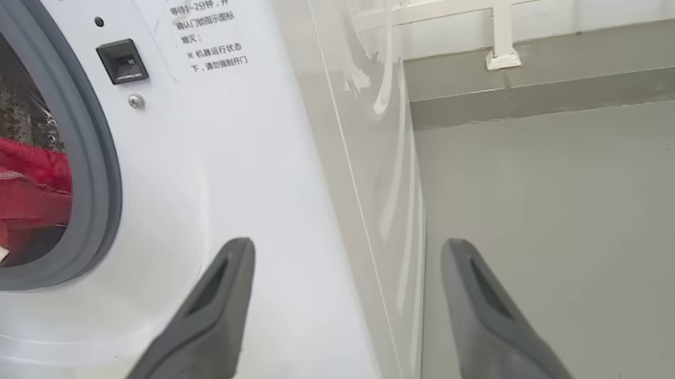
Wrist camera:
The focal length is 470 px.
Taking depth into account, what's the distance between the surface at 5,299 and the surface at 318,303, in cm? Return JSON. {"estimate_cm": 30.2}
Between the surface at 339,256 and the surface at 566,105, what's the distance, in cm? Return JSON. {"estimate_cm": 91.6}
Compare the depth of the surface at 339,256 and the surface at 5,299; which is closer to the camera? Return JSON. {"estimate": "surface at 339,256"}
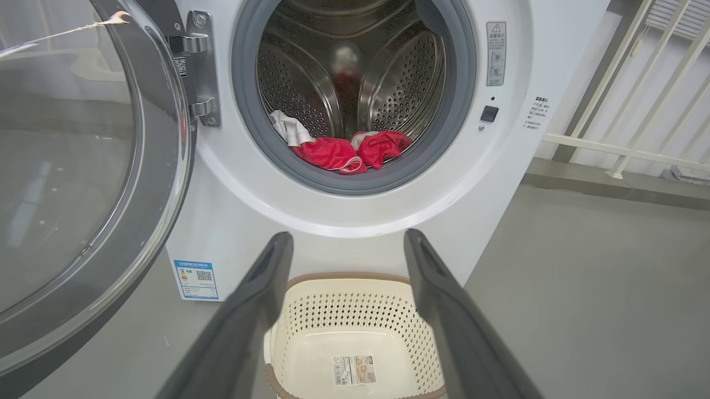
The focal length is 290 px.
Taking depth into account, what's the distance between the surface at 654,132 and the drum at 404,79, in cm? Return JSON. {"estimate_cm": 162.5}
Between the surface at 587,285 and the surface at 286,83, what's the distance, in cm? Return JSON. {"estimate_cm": 110.4}
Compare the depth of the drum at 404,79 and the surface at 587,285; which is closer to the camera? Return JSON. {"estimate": "drum at 404,79"}
